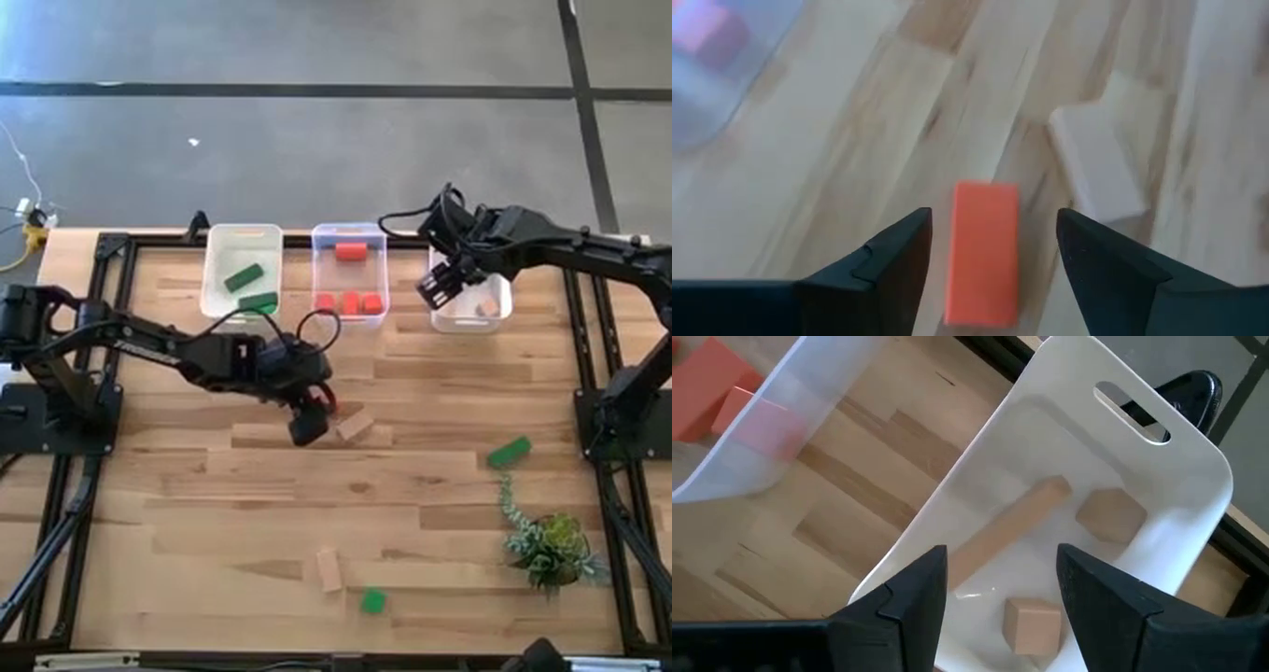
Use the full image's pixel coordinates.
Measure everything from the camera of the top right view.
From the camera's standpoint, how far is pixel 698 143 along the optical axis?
0.14 m

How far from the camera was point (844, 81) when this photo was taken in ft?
0.53

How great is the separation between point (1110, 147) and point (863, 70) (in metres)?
0.14

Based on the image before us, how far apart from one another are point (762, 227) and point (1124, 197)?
0.17m

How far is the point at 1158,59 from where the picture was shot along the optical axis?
0.18 metres

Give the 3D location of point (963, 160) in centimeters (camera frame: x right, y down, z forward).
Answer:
(-0.5, -0.5, 15.5)

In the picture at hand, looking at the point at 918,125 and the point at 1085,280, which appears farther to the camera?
the point at 918,125

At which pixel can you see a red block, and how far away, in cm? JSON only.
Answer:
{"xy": [984, 252], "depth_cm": 13.1}

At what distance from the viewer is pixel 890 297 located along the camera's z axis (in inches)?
2.52

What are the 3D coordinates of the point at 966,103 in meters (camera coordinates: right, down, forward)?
(-0.003, -0.036, 0.163)

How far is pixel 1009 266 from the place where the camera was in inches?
5.12

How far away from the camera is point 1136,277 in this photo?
6.6cm

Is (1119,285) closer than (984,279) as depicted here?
Yes

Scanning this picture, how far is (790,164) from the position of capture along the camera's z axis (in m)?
0.15

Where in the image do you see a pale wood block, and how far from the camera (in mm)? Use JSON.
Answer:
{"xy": [1097, 162], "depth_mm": 156}

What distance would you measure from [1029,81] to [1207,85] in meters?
0.11

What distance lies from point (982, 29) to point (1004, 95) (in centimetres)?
4.4

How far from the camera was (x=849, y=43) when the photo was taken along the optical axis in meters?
0.17

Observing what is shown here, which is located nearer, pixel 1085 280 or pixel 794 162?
pixel 1085 280
